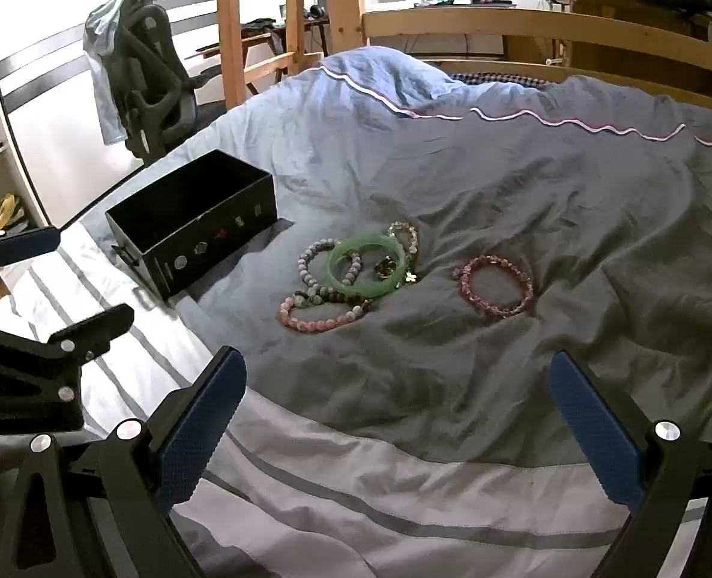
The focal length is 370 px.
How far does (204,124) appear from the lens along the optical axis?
143.8cm

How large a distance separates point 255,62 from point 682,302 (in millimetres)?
2692

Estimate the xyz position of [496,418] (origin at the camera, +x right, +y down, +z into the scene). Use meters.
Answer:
(0.085, 0.084, 0.212)

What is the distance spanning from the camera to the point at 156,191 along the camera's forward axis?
1.321ft

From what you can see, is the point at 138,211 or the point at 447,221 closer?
the point at 447,221

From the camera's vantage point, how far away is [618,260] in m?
0.251

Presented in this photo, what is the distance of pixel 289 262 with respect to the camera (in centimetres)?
37.0

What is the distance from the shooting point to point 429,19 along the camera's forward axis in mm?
732

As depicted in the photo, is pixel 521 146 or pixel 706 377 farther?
pixel 521 146

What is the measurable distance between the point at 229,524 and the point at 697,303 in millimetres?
359

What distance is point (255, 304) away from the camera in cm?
32.9

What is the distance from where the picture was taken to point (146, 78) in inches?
47.42

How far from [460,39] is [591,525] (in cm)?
222.5

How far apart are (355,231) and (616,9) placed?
897 millimetres

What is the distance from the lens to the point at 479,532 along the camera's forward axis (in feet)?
0.539

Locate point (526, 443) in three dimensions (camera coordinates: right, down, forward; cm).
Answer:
(10.1, 9.8, 19.7)
